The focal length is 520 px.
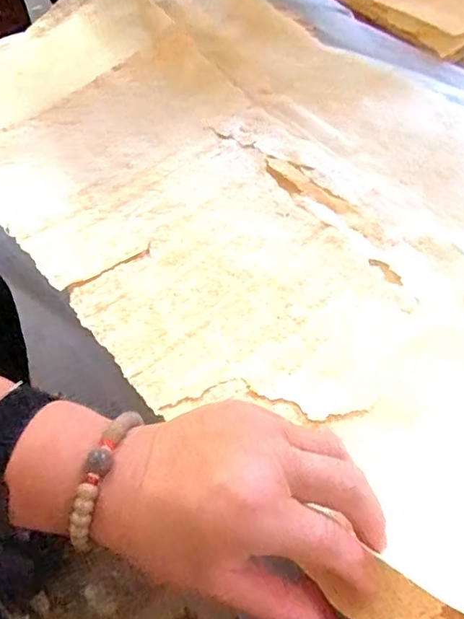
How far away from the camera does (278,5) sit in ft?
1.966

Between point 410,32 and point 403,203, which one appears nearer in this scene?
point 403,203

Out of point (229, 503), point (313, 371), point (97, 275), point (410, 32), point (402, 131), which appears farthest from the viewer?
point (410, 32)

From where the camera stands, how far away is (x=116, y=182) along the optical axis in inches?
18.54

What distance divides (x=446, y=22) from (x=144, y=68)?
1.090 ft

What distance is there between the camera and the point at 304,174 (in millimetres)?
458

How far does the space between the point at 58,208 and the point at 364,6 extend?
16.81 inches

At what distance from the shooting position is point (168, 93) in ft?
1.721

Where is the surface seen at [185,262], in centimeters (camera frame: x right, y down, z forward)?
(-3.7, -3.8, 41.7)

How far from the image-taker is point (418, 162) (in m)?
0.463

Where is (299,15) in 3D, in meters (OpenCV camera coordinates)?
(0.078, -0.337, 0.590)

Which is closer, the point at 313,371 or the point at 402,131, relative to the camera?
the point at 313,371

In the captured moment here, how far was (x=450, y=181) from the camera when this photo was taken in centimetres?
45.0

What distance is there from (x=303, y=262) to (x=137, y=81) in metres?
0.277

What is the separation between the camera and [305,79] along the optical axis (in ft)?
1.753

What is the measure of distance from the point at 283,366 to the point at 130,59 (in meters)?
0.374

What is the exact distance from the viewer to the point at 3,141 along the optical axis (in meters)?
0.493

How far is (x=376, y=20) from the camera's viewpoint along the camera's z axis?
0.582m

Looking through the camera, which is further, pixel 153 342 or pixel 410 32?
pixel 410 32

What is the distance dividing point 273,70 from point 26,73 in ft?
0.871

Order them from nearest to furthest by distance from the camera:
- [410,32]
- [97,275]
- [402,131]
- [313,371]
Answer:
1. [313,371]
2. [97,275]
3. [402,131]
4. [410,32]

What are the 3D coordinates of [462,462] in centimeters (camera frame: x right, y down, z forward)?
(13.8, 9.2, 31.0)

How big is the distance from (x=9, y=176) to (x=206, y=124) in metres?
0.189
